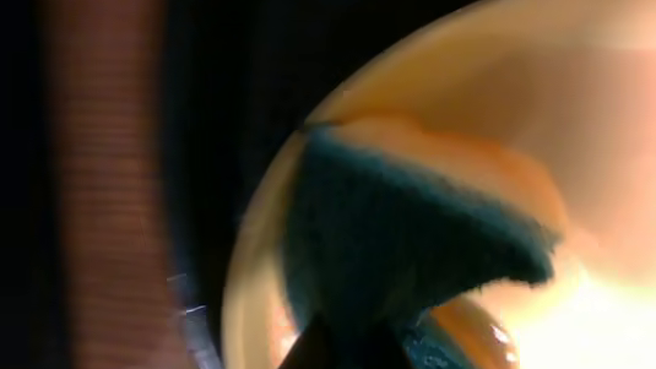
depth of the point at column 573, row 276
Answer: Close to 106 mm.
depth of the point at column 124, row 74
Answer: Close to 118 mm.
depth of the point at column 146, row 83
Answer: Close to 116 mm.
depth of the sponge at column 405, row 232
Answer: Close to 94 mm.
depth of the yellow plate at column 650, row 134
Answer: Close to 95 mm.
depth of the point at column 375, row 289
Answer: Close to 87 mm.
